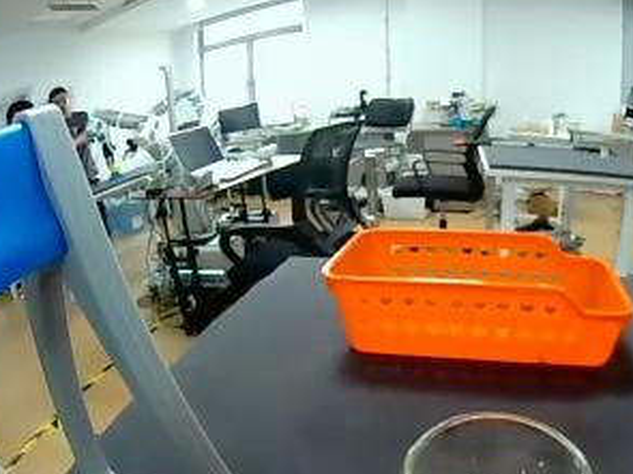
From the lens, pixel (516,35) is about 4.433 meters away.
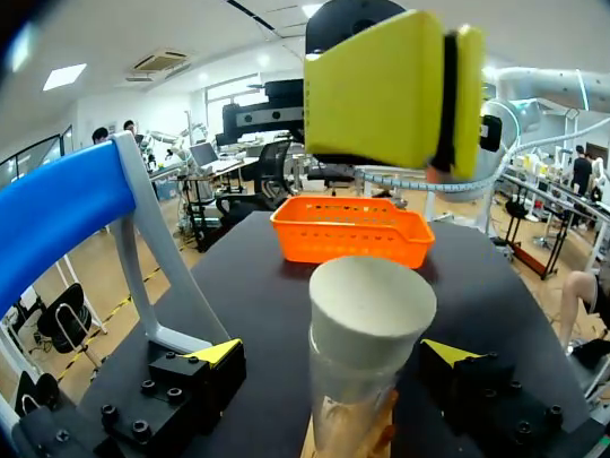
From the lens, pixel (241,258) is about 0.484 meters away.
